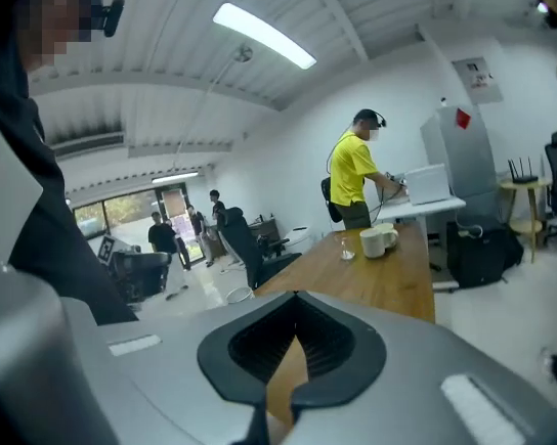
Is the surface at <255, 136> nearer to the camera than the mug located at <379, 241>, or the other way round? the mug located at <379, 241>
